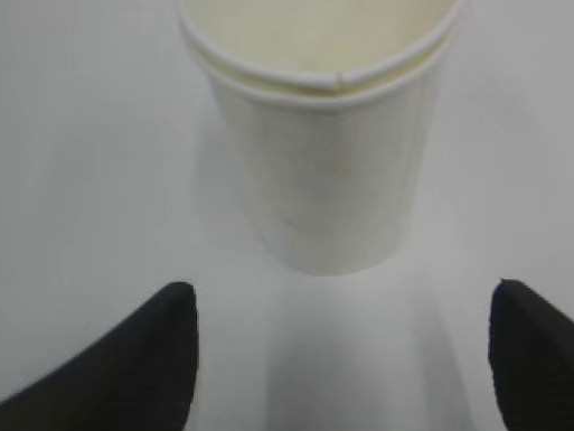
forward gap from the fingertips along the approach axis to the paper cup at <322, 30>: 7 centimetres.
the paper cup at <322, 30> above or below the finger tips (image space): Above.
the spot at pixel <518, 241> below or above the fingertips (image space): Above.
